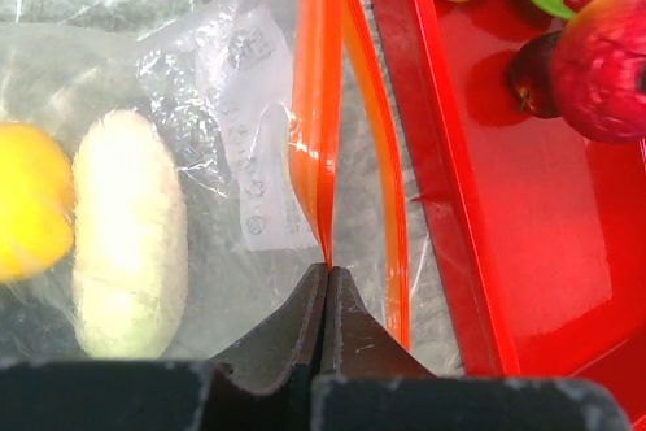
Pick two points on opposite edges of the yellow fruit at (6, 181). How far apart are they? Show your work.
True size ≈ 7.5 cm
Edges: (6, 123), (6, 282)
Size in pixels = 282 - 123 = 159 px
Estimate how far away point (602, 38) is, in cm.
21.2
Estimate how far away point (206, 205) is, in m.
0.306
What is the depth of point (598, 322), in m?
0.468
